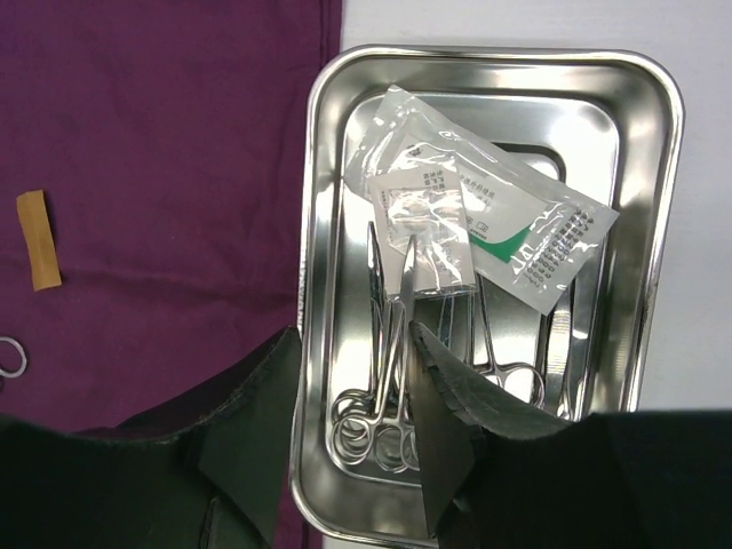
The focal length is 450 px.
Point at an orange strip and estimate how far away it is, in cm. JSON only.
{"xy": [31, 205], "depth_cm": 27.5}
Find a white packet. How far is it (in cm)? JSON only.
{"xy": [418, 200], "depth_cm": 23.6}
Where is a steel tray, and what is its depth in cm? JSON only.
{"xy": [593, 119], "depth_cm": 22.7}
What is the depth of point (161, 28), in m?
0.25
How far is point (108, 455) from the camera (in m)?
0.04
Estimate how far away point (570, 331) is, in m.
0.24
